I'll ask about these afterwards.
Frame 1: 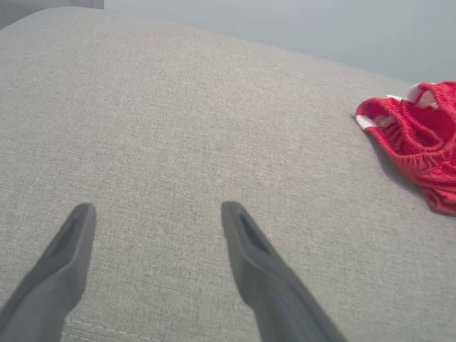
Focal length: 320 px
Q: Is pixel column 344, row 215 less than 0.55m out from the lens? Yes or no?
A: Yes
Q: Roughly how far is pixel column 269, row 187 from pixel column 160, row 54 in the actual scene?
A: About 0.216m
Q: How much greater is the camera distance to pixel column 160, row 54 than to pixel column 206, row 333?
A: About 0.187m
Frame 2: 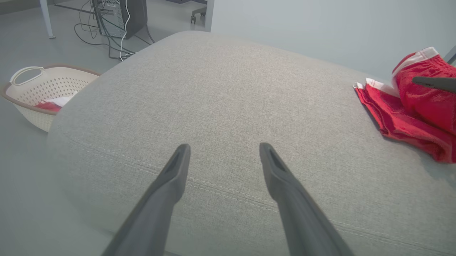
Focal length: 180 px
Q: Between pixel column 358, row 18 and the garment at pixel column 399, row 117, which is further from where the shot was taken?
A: Pixel column 358, row 18
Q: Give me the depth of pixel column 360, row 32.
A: About 0.652m
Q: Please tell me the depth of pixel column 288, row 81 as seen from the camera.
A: About 0.329m
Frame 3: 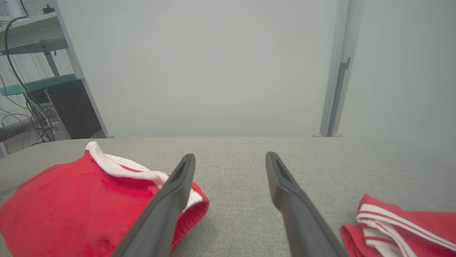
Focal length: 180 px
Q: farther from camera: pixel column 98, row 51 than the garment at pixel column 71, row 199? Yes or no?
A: Yes
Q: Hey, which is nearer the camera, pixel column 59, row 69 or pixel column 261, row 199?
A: Pixel column 261, row 199
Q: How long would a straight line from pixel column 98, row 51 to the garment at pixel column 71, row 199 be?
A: About 0.644m
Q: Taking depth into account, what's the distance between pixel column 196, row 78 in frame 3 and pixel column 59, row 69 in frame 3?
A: About 1.242m
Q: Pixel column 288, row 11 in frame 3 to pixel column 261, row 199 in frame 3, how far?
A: About 0.551m
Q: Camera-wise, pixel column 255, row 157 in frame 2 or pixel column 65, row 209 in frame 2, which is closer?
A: Pixel column 255, row 157 in frame 2
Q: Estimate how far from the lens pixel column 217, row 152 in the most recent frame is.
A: About 0.346m
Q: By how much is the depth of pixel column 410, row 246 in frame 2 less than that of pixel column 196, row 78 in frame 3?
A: 0.468m
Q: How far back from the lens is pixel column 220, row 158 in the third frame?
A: About 0.326m
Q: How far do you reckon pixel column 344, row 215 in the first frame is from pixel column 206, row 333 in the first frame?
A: About 0.135m
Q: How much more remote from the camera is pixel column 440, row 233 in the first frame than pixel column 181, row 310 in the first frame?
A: About 0.094m
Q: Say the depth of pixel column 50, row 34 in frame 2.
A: About 1.229m
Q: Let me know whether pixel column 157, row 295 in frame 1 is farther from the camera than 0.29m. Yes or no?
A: No
